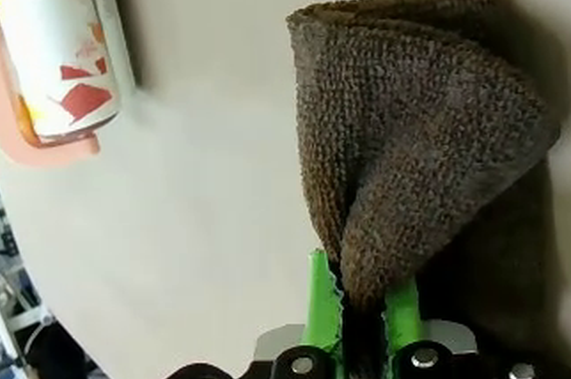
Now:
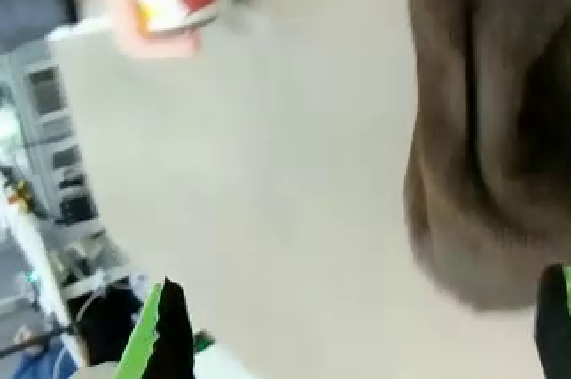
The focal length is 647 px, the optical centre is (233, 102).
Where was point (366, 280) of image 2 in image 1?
out of view
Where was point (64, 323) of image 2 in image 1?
[13, 354]
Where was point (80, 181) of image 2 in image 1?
hidden
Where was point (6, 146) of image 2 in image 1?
out of view
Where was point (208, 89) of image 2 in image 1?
[117, 175]
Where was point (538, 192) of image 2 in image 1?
out of view
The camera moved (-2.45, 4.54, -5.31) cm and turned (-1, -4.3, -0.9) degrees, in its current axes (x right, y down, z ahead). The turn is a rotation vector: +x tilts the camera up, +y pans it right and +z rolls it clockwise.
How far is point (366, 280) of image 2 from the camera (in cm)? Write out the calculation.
Match in image 1: out of view, so can't triangulate
Estimated depth: about 34.8 cm
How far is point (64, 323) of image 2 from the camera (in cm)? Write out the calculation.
Match in image 1: (13, 354)
Lens distortion: too large to triangulate
Estimated depth: about 219.1 cm
